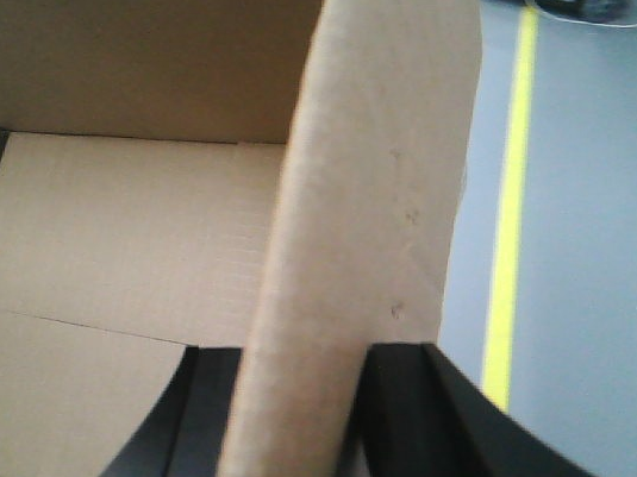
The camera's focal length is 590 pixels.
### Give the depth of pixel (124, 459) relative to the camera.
3.1 inches

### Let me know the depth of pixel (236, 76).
11.2 inches

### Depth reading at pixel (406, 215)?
5.7 inches

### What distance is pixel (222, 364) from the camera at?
3.8 inches

